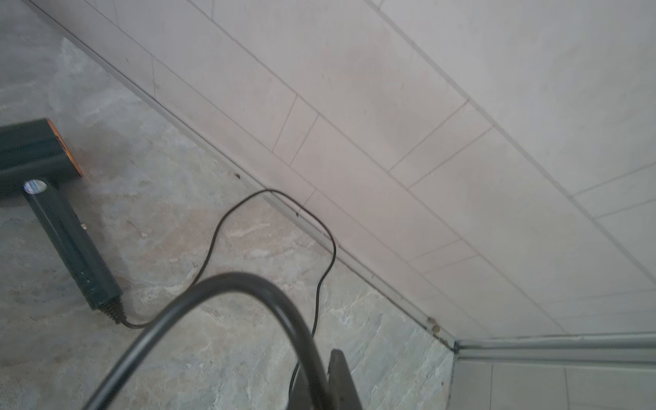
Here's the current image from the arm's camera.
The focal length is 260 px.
The camera sees the surface at (18, 50) at a depth of 15.9 inches.
The surface at (209, 167) lies at roughly 18.3 inches from the camera.
Depth-wise, of the surface at (545, 49) and the surface at (93, 348), the nearer is the surface at (545, 49).
The surface at (76, 133) is at a depth of 15.5 inches.
Along the camera's viewing axis, the surface at (350, 249) is 20.9 inches out.
